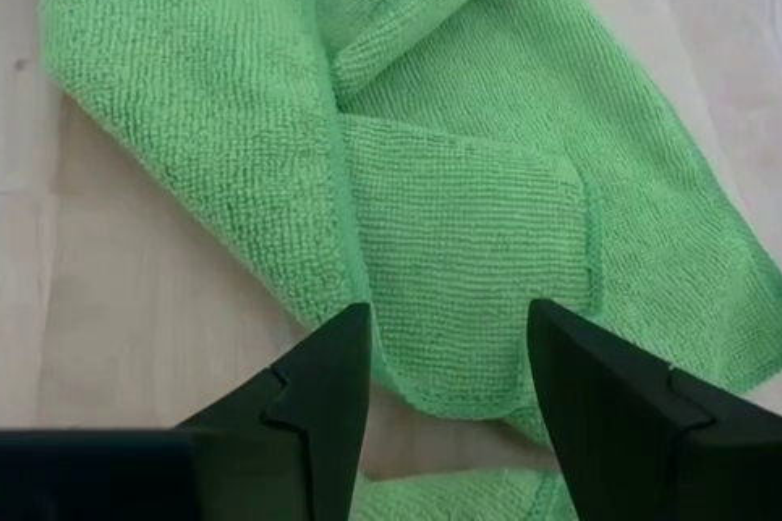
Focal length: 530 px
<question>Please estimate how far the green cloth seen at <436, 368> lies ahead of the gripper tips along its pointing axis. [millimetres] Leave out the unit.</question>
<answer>19</answer>
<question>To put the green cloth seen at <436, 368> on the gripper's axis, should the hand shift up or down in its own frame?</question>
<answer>down</answer>
